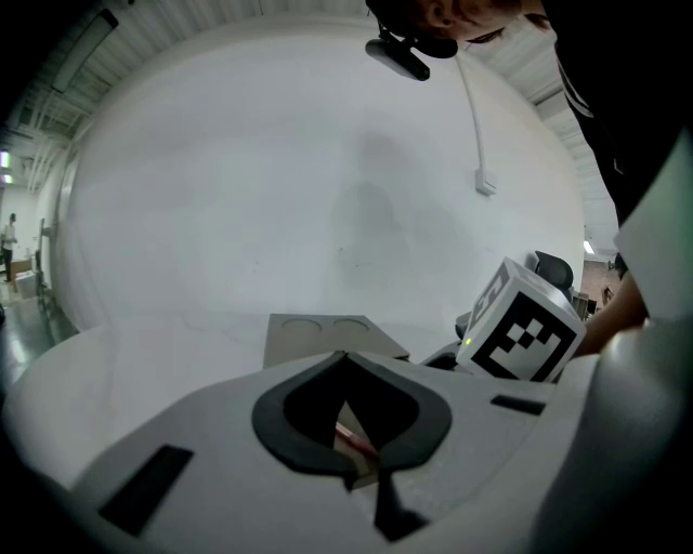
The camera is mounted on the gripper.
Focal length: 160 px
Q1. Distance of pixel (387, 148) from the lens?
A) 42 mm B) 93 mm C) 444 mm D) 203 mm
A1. C

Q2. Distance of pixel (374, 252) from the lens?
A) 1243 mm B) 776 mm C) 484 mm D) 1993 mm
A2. C

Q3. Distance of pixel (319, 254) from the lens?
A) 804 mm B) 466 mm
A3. B

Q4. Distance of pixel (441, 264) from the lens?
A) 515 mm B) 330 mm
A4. A

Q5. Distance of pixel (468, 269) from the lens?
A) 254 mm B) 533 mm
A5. B

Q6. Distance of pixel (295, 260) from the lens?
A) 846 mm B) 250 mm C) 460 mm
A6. C

